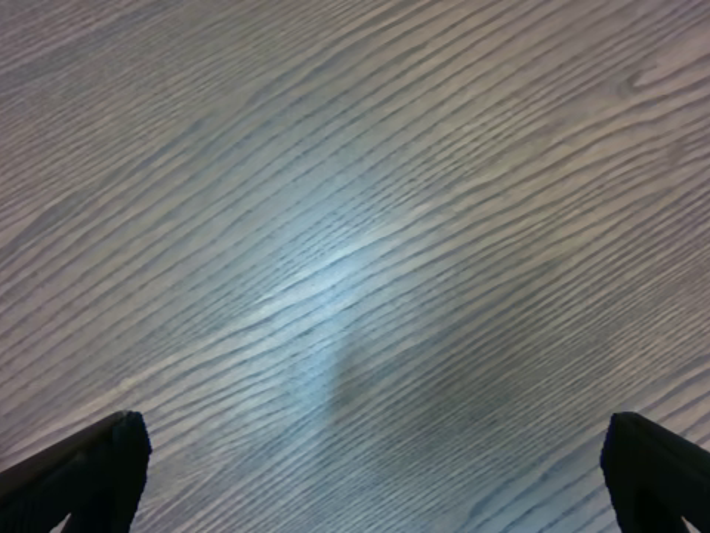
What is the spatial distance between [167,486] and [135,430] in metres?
0.224

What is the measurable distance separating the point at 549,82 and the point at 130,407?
0.325 m

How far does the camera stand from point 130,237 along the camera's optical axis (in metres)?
0.300

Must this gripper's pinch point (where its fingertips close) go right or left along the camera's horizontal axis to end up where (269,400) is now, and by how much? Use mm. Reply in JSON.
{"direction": "left", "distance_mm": 53}

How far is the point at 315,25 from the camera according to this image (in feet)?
1.009

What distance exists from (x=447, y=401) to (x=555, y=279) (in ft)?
0.319

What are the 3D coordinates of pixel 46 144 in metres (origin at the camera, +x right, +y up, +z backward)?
(-0.197, 0.078, -0.310)

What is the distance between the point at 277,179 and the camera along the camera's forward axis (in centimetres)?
29.9

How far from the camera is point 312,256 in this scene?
0.293 metres

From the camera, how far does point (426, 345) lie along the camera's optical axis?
11.15 inches

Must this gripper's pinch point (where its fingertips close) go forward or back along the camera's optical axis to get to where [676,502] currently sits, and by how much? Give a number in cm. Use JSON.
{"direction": "back", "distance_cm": 2.3}

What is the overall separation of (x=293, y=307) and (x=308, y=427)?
0.232 feet

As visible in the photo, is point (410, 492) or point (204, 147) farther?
point (204, 147)

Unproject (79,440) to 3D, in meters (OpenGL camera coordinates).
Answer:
(-0.045, -0.028, -0.079)

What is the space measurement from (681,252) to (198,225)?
293mm

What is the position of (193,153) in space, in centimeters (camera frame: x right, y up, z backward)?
(-10.2, 7.1, -30.4)

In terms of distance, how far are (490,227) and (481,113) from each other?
2.84 inches

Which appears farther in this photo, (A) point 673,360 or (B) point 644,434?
(A) point 673,360

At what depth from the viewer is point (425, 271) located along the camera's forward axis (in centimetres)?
28.8

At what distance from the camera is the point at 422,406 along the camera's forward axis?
28.0 centimetres

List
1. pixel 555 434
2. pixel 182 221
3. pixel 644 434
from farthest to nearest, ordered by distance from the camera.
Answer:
pixel 182 221 → pixel 555 434 → pixel 644 434

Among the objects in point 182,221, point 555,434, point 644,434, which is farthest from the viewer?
point 182,221

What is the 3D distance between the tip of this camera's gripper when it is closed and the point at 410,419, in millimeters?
195

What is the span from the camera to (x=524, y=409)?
0.906ft

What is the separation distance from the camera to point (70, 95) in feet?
1.024

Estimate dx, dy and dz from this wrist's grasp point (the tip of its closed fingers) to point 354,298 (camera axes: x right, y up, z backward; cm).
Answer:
(-0.3, 1.5, -19.4)
